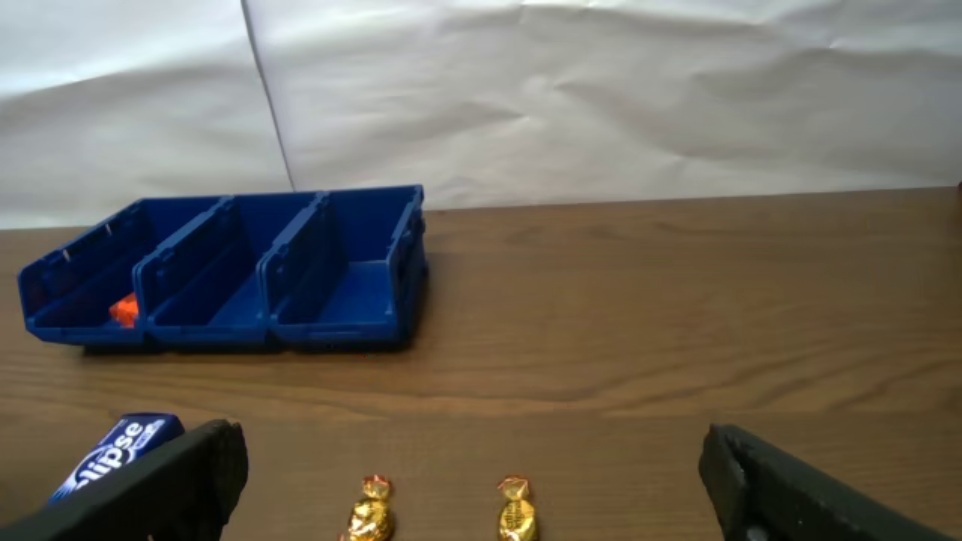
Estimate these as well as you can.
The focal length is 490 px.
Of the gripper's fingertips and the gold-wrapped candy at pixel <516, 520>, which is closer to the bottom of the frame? the gold-wrapped candy at pixel <516, 520>
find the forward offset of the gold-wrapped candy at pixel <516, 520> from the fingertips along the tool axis 87 millimetres
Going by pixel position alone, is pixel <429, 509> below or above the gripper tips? below
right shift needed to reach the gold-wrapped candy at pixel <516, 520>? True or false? true
